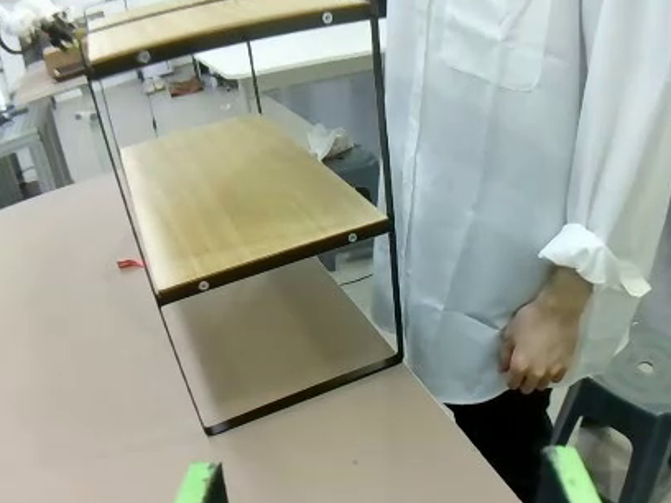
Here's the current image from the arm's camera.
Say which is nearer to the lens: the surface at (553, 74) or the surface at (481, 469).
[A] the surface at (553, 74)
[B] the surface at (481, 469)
[B] the surface at (481, 469)
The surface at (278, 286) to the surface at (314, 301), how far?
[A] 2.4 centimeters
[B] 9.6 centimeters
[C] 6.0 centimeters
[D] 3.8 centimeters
[C] 6.0 centimeters
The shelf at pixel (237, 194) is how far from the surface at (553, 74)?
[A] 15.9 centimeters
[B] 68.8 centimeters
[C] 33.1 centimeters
[C] 33.1 centimeters
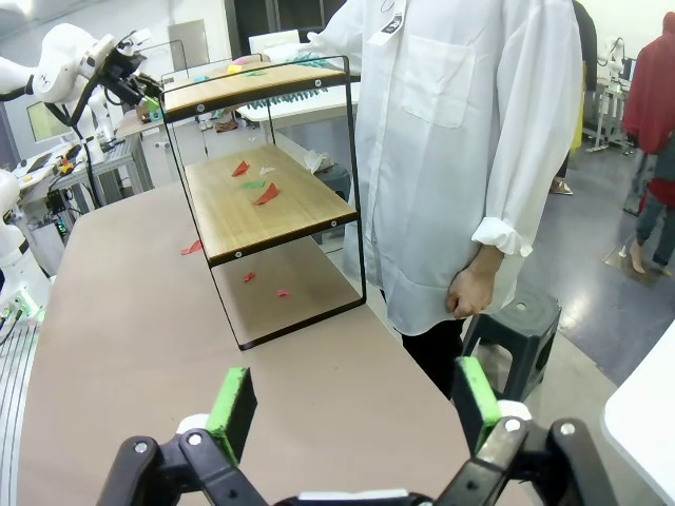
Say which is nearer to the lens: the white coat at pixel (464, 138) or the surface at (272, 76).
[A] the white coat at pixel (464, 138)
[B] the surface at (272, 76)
[B] the surface at (272, 76)
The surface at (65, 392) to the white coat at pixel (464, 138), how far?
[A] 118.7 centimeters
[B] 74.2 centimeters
[B] 74.2 centimeters
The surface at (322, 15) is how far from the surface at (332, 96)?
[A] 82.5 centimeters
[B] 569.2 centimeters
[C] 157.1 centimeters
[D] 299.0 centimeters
[B] 569.2 centimeters
